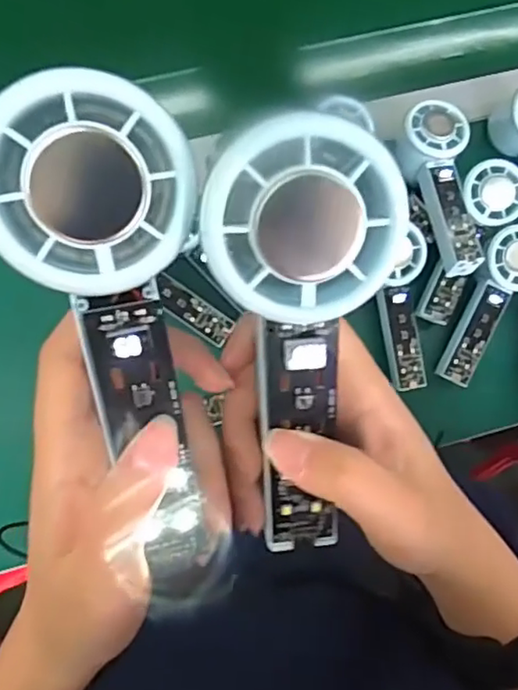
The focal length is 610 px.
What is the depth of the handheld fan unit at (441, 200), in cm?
54.3
